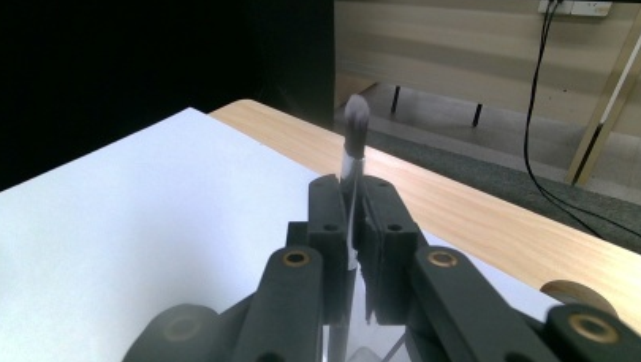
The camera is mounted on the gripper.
Looking at the surface at column 127, row 201 and the surface at column 315, row 136, the one further back is the surface at column 315, row 136.
The surface at column 595, row 33 sits 101.2 cm from the camera.
Of the pair the surface at column 458, row 206 and the surface at column 398, row 114, the one farther out is the surface at column 398, row 114.
In this image, the depth of the surface at column 500, row 245 is roughly 30.5 cm.
